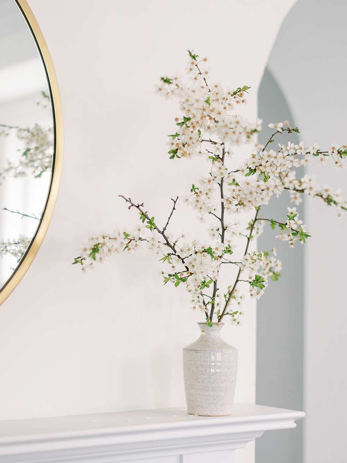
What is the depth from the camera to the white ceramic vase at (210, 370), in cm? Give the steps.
Edge pixels: (212, 324), (212, 416)
Real span across the view ≈ 17.9 cm
Apparent span = 416 - 324 = 92 px
Focal length ≈ 570 px
Distance = focal length · real span / apparent span = 570 · 17.9 / 92 = 110.9 cm
